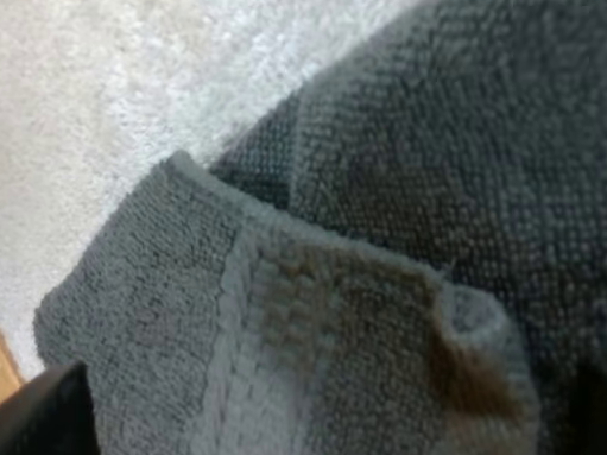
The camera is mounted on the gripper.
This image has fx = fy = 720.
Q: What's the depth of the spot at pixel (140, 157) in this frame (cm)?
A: 25.4 cm
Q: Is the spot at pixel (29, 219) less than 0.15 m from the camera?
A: no
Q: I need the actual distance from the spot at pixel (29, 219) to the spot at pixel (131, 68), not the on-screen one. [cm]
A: 9.3 cm
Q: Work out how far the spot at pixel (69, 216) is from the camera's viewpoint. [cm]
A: 28.6 cm
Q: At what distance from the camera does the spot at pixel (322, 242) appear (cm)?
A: 13.8 cm
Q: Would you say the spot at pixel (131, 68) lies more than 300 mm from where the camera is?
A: no
